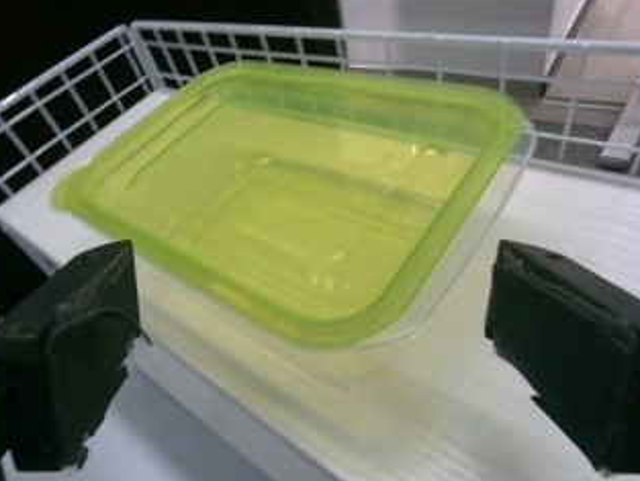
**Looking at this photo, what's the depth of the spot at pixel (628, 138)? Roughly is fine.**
1.34 metres

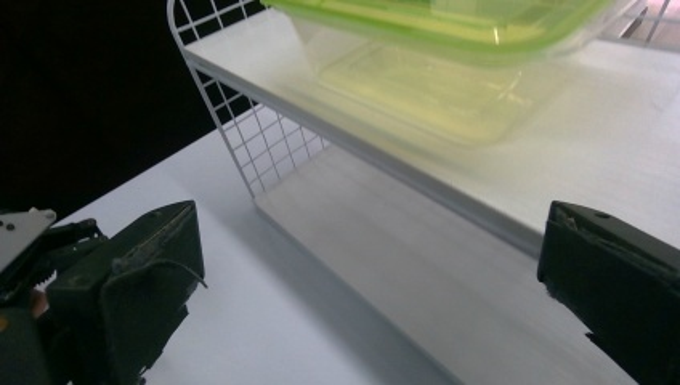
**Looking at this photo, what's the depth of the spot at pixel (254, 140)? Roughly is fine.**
0.53 metres

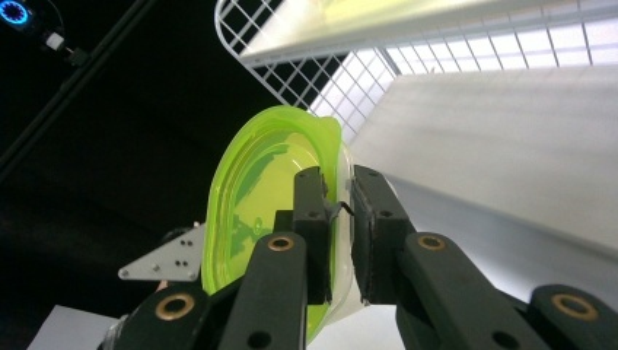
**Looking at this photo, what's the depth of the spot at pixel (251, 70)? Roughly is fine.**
0.35 metres

